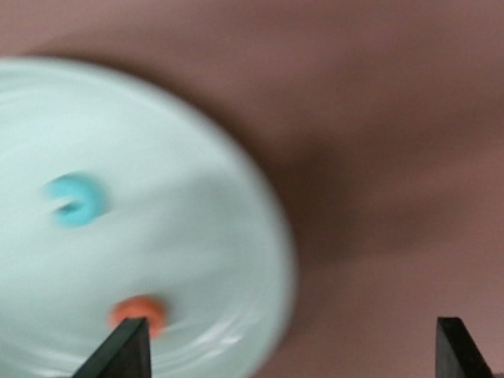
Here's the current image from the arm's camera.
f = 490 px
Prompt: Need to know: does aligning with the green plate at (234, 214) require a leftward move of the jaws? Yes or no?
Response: Yes

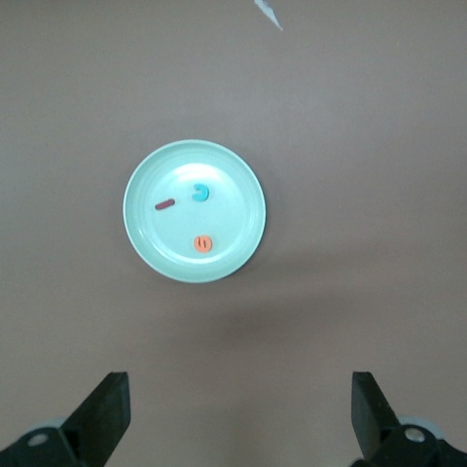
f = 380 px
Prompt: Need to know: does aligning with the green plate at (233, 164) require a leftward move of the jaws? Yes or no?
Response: Yes

